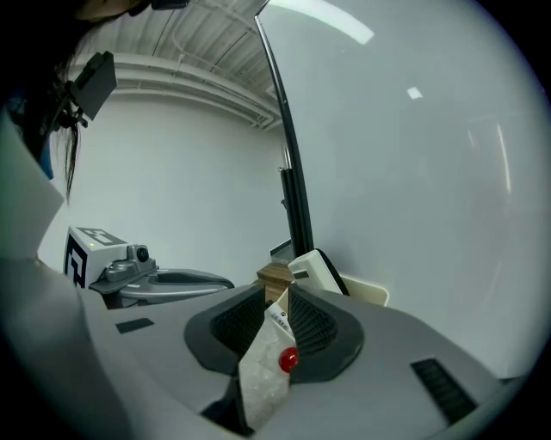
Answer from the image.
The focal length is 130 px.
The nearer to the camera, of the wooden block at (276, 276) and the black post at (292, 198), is the black post.
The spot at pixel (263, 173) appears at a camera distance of 206.3cm.
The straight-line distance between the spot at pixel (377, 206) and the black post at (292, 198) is 12.2cm.
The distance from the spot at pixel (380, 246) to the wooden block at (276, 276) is 164.6cm.
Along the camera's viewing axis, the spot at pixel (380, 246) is 11.6cm out.
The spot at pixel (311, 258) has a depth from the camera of 14.4cm.
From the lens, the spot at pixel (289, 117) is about 17.7cm away.
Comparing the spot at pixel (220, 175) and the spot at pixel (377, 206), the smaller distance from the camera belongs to the spot at pixel (377, 206).
